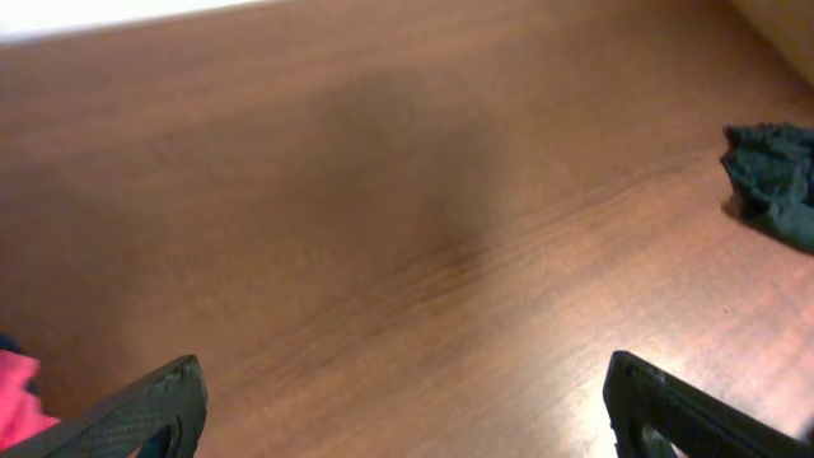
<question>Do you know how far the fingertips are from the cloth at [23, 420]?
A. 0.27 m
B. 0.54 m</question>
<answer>A</answer>
